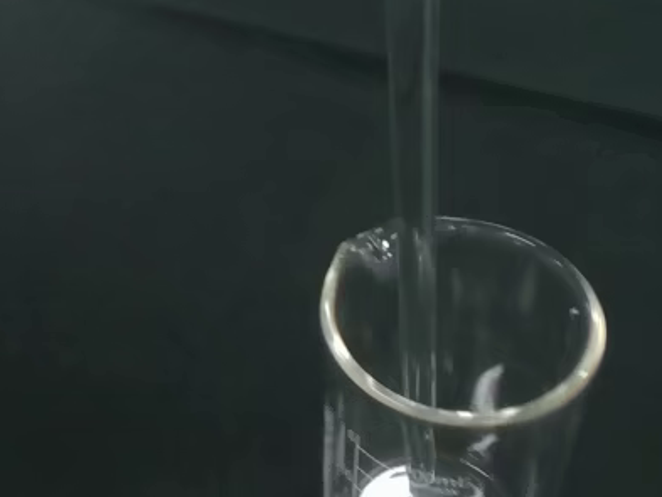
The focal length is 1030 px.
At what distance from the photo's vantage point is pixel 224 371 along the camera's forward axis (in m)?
0.358

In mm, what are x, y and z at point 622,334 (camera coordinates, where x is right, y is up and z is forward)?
(103, -31, 376)

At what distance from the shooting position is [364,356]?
0.271 metres

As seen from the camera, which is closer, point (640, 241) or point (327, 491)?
point (327, 491)

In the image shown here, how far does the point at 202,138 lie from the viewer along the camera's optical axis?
45.8cm

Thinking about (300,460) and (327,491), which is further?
(300,460)

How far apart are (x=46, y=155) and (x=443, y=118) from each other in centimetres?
17.9

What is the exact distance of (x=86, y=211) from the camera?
42.0 centimetres

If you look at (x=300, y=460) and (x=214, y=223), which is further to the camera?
(x=214, y=223)

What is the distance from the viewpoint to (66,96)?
1.576 feet

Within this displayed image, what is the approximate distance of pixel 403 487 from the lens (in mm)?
250

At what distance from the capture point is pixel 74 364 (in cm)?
35.9

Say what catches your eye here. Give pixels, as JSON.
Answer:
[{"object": "clear glass beaker", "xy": [462, 418]}, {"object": "thin glass rod", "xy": [415, 197]}]

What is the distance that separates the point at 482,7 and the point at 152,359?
28.6 centimetres

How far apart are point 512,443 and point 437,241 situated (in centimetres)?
6.5

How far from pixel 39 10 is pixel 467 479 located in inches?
15.49

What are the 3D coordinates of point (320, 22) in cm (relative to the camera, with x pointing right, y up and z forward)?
(-0.5, 11.7, 53.3)

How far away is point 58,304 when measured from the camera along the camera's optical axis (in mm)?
380
